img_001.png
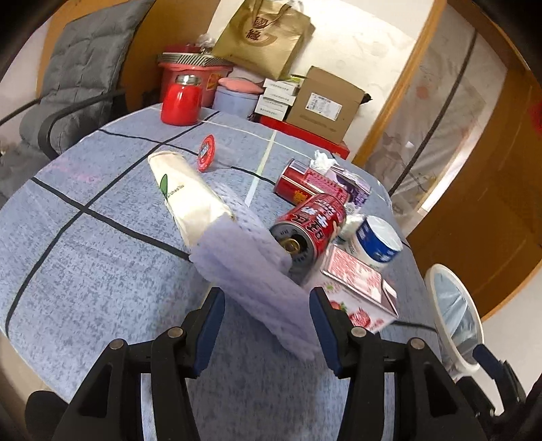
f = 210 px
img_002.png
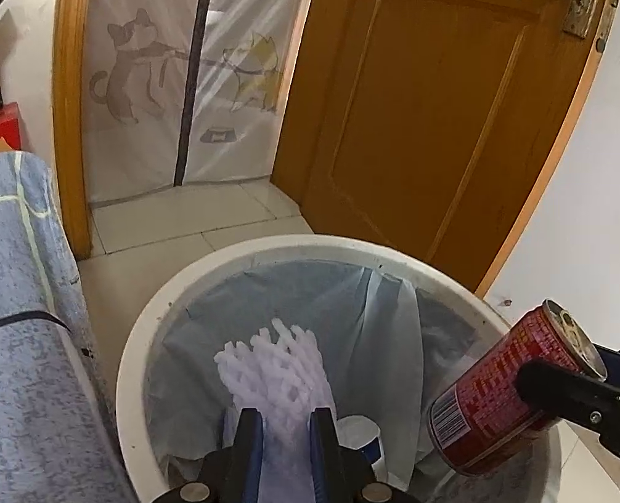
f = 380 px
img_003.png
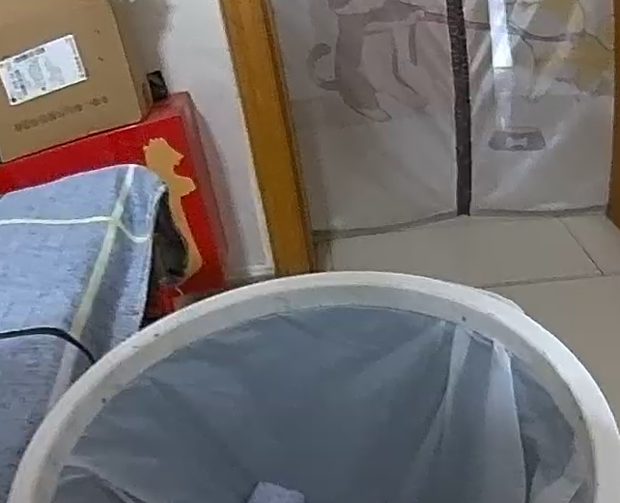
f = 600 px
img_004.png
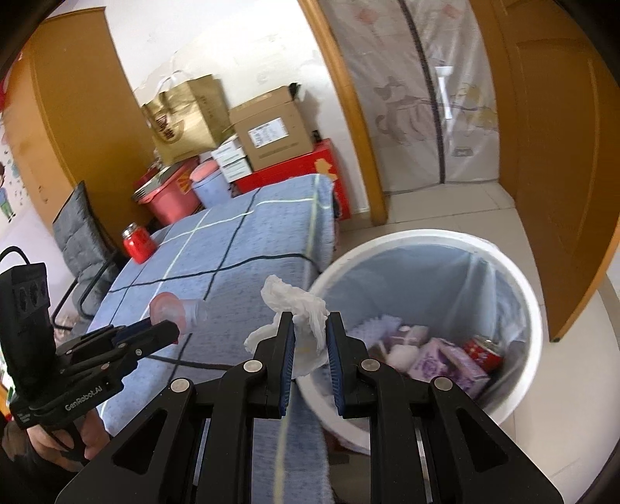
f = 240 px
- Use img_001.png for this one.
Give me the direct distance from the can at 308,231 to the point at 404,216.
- ~1.580m
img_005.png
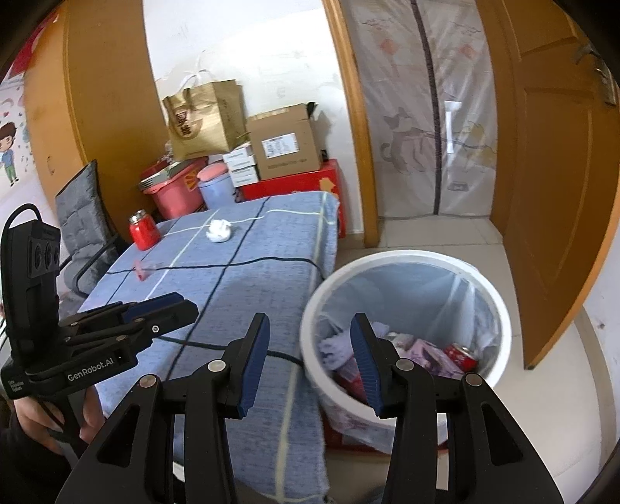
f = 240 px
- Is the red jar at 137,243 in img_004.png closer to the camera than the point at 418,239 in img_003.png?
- yes
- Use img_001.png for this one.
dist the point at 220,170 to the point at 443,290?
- ~0.515m
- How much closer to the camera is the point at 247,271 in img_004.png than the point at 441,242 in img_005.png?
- 0.814m
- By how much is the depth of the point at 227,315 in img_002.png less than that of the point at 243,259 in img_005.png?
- 0.166m
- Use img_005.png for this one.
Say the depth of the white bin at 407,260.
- ~0.322m
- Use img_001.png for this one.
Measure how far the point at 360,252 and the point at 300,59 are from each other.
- ~0.950m
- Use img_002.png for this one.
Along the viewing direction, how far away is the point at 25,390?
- ~0.123m
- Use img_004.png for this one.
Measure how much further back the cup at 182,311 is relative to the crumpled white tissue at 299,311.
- ~0.036m
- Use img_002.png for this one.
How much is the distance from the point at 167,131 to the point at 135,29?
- ~0.389m
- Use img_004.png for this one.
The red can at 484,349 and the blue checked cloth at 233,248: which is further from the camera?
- the blue checked cloth
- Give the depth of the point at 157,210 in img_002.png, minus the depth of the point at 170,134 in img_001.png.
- 0.924m
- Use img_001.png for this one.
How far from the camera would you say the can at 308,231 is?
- ~0.161m
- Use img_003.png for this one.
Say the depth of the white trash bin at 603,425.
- ~0.196m
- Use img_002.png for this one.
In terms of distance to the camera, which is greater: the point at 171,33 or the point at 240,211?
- the point at 240,211
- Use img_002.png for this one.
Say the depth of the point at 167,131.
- ~1.189m
